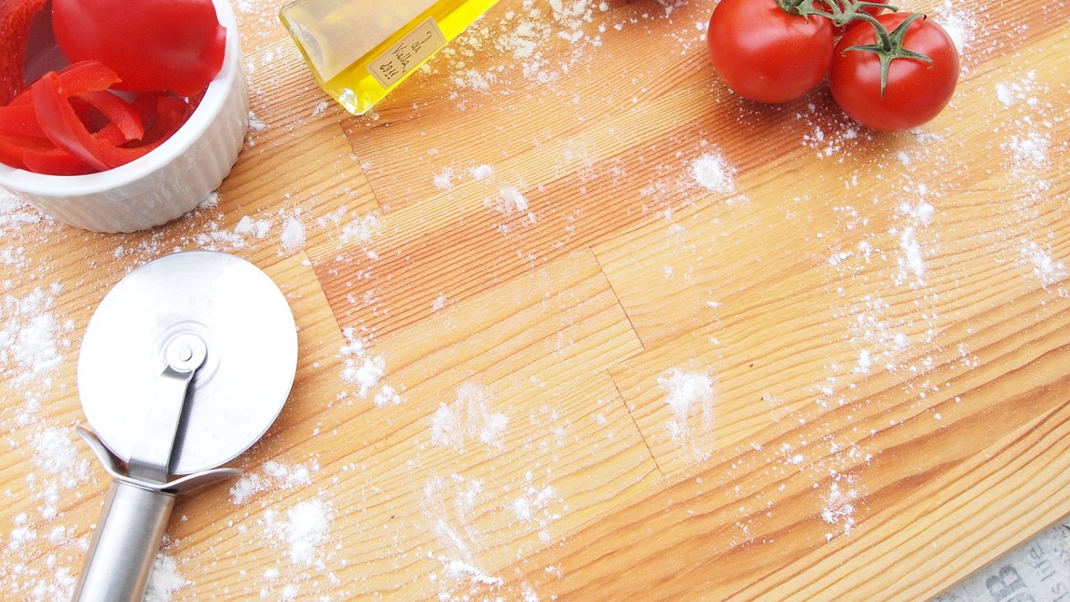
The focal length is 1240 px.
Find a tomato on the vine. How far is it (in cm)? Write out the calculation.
Location: (894, 72)
Opposite edges: (830, 88), (957, 55)
Span in pixels = √((957 − 830)² + (88 − 55)²) = 131 px
True span ≈ 4.1 cm
Depth = focal length × true span ÷ span in pixels = 1240 × 4.1 ÷ 131 = 38.8 cm
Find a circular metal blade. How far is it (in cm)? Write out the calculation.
Location: (225, 370)
Opposite edges: (81, 403), (289, 310)
Span in pixels = √((289 − 81)² + (403 − 310)²) = 228 px
True span ≈ 6.8 cm
Depth = focal length × true span ÷ span in pixels = 1240 × 6.8 ÷ 228 = 37.0 cm
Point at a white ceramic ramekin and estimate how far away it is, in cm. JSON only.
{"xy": [118, 184], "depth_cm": 34.0}
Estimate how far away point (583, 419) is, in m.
0.376
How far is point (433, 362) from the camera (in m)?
0.379
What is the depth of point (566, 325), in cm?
38.5
